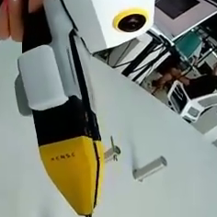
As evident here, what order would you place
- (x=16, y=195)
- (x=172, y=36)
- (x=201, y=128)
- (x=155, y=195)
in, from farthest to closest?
(x=201, y=128) > (x=172, y=36) > (x=155, y=195) > (x=16, y=195)

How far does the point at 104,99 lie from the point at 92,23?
1.031ft

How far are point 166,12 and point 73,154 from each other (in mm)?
787

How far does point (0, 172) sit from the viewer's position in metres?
0.187

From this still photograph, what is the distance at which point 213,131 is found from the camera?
10.485 feet

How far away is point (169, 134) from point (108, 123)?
0.270m

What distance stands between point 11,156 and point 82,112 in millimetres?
159

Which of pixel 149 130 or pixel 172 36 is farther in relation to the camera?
pixel 172 36

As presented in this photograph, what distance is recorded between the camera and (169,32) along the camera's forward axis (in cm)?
63.5

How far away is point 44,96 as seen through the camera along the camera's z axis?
3.55 inches

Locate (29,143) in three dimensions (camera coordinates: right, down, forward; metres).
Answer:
(-0.104, 0.045, 0.241)

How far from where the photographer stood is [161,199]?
35.3 centimetres

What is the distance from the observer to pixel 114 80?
54.7cm

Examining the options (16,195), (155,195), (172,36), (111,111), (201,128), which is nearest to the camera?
(16,195)

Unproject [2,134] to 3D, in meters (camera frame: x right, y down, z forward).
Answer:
(-0.134, 0.031, 0.219)

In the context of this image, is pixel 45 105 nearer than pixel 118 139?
Yes

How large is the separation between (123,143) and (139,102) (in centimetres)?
21.4

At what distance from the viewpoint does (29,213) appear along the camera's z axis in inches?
7.03

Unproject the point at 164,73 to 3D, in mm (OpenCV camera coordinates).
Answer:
(689, -444, 2321)

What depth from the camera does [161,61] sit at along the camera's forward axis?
222.4 centimetres

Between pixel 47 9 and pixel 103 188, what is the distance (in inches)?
9.88

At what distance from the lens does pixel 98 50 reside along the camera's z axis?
167 millimetres

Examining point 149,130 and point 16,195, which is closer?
point 16,195
